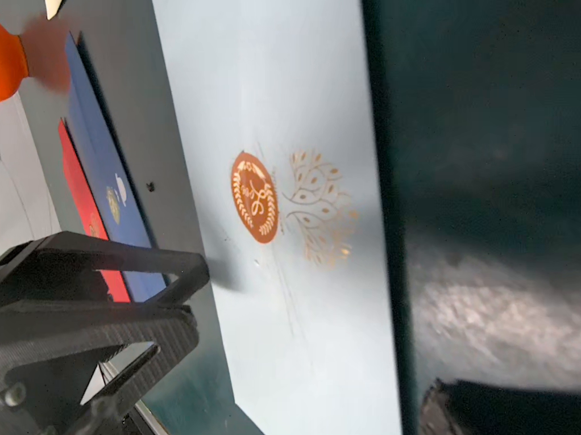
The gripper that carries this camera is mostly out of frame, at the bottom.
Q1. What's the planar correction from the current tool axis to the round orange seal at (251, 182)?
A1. Left by 0.005m and up by 0.035m.

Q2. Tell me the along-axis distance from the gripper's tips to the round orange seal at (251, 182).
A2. ~0.062m.

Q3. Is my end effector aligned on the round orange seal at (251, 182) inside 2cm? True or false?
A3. False.

